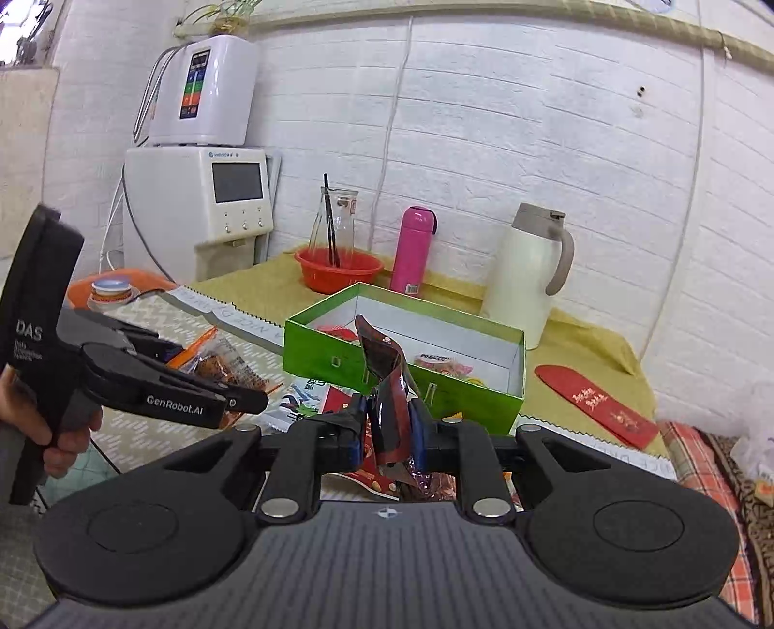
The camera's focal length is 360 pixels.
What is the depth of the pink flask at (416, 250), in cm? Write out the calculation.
Actual size ≈ 6.3 cm
Endpoints: (397, 247), (428, 253)
Size in the image = √((428 - 397)² + (253 - 247)²) = 32 px
Depth = focal length · actual size / size in the image = 360 · 6.3 / 32 = 70.9 cm
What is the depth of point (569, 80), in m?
0.553
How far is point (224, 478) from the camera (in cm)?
6.1
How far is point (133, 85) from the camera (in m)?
0.734
